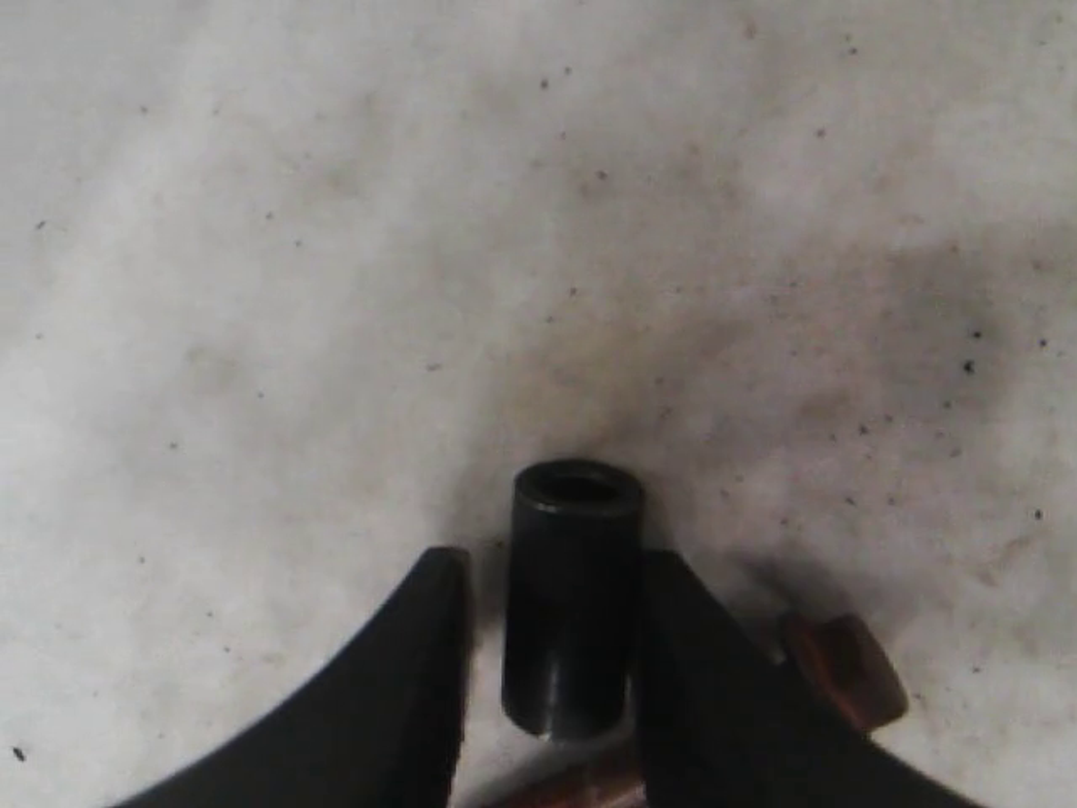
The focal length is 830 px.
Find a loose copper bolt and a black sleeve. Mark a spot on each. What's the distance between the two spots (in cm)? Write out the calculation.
Loose copper bolt: at (840, 667), depth ≈ 10.9 cm
Black sleeve: at (571, 620), depth ≈ 10.8 cm
Difference in the image plane ≈ 3.5 cm
Depth difference = 10.9 − 10.8 = 0.1 cm
Total distance = √(difference in the image plane² + depth difference²) = √(3.5² + 0.1²) = 3.5 cm
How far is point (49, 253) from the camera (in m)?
0.121
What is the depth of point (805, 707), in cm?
7.5
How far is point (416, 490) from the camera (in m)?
0.124
